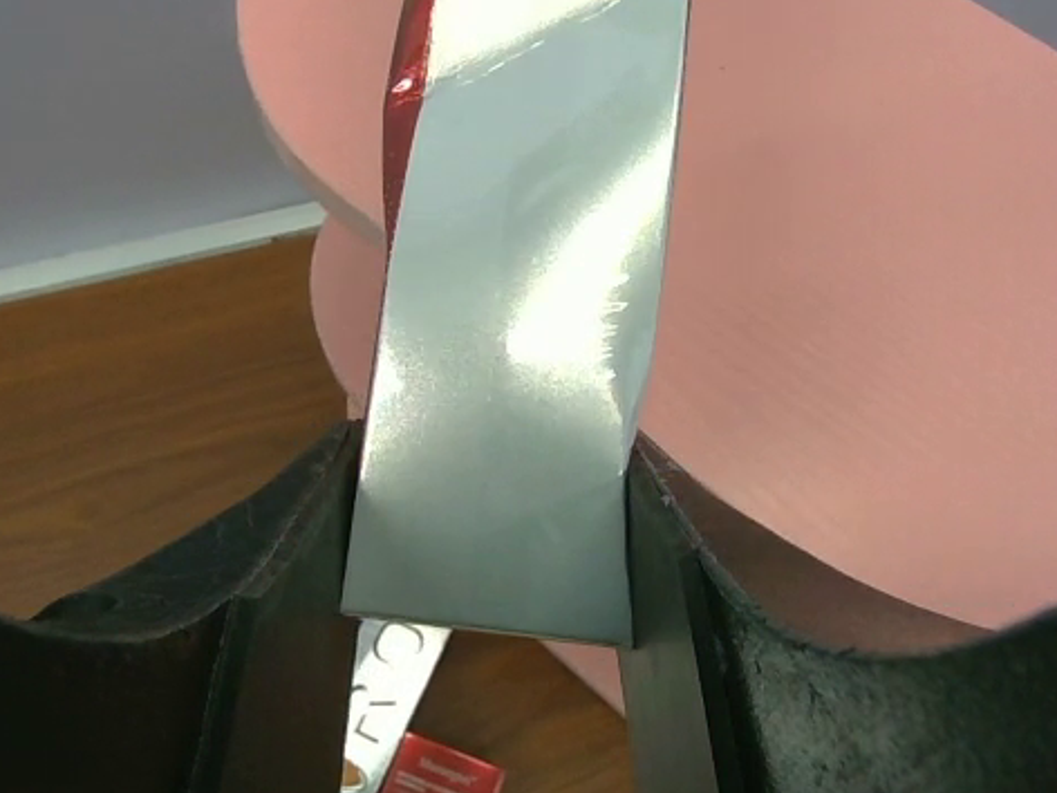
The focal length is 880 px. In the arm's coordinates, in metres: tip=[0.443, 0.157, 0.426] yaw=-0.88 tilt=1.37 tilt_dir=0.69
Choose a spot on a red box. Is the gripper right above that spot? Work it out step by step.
Red box: pixel (440, 791)
Spot straight below the gripper: (486, 439)
Error right in the picture ≈ -0.013 m
Error up in the picture ≈ -0.047 m
Picture right, in the arm's axes = (cos(yaw), sin(yaw)) = (cos(-0.88), sin(-0.88)) = (0.637, -0.771)
Picture up, in the arm's axes = (-sin(yaw), cos(yaw)) = (0.771, 0.637)
Move = error right · picture right + error up · picture up = -0.013 · (0.637, -0.771) + (-0.047) · (0.771, 0.637) = (-0.045, -0.020) m
New position = tip + move = (0.443, 0.157) + (-0.045, -0.020) = (0.398, 0.137) m
Length of the move = √((-0.045)² + (-0.020)²) = 0.049 m
Lined up (within 0.02 m)? 0.049 ≥ 0.02, so no
